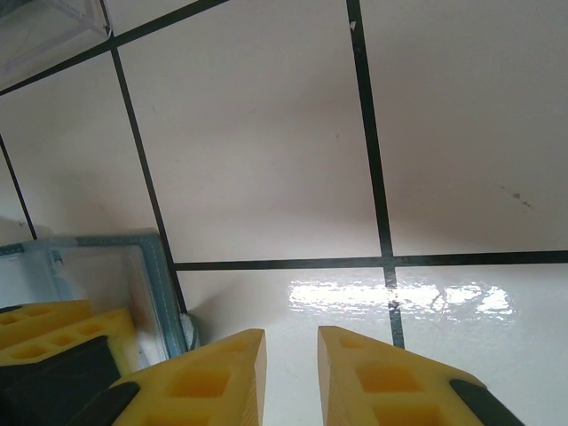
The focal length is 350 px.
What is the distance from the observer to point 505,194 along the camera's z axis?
0.103m

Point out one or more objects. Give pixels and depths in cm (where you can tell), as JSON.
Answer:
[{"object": "card holder", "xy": [164, 266], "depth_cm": 16.5}, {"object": "clear plastic box", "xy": [39, 26]}]

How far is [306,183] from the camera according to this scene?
5.00 inches

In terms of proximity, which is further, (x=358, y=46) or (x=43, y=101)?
(x=43, y=101)

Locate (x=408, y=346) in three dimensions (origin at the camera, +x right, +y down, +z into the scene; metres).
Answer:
(0.046, 0.048, 0.128)

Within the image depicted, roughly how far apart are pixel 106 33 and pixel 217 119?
0.203 feet

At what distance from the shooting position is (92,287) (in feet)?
0.592

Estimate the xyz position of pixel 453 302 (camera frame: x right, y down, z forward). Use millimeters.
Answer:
(57, 29, 117)

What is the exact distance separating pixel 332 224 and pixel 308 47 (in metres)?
0.061

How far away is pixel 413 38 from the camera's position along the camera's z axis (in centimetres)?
10.2

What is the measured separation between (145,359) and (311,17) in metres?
0.172

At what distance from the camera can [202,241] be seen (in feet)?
0.504

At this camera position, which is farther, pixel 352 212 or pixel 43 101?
pixel 43 101

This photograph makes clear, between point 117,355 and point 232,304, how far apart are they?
5.0 centimetres

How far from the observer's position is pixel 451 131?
104 mm

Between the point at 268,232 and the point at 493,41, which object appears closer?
the point at 493,41

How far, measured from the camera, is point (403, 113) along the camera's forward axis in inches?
4.25

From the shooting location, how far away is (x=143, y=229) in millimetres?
166
